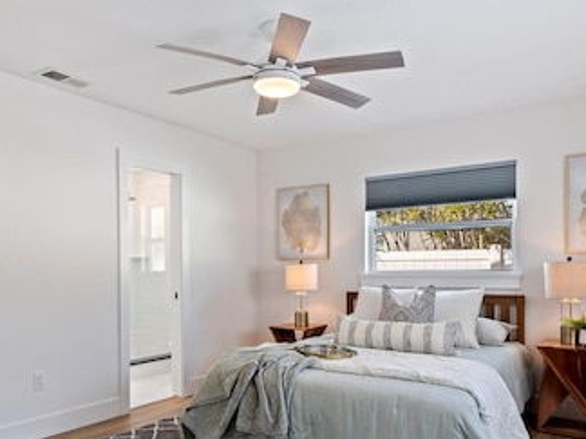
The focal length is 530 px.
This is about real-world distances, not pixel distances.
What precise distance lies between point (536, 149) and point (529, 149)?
5cm

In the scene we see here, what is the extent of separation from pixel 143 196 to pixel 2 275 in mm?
4190

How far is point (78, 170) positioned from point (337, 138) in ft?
8.35

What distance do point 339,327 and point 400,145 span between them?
194cm

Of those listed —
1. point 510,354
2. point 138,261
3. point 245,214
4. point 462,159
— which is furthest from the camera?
point 138,261

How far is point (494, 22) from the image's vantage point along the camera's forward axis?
9.81 ft

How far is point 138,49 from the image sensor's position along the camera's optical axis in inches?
128

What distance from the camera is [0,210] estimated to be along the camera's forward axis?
11.5ft

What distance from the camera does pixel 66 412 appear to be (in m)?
3.77

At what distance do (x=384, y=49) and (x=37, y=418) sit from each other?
11.1 feet

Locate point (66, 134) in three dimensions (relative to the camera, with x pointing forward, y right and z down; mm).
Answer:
(3969, -1708, -626)

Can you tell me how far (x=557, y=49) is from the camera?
133 inches

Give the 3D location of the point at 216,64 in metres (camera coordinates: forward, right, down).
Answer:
(3.52, -0.51, -0.99)

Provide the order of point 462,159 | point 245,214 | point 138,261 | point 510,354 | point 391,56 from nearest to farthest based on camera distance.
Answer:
1. point 391,56
2. point 510,354
3. point 462,159
4. point 245,214
5. point 138,261

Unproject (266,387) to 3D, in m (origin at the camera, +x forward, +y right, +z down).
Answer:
(3.03, -0.16, 0.99)

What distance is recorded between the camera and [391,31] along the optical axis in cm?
306

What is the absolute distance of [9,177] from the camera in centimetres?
358

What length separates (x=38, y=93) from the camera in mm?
3806

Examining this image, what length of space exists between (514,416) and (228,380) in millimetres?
1741

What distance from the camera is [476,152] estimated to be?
474cm

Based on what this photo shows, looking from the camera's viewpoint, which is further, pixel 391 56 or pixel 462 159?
pixel 462 159

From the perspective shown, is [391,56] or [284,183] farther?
[284,183]

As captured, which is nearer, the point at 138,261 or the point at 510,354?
the point at 510,354
